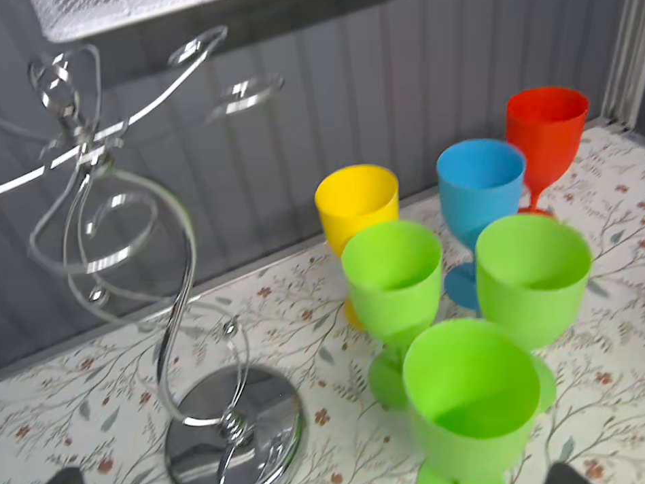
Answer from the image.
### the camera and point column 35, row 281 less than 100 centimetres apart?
yep

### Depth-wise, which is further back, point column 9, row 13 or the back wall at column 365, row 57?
back wall at column 365, row 57

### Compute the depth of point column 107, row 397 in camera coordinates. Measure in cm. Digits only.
54

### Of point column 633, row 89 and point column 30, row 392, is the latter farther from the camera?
nope

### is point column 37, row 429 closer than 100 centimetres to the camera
yep

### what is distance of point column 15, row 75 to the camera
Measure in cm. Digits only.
46

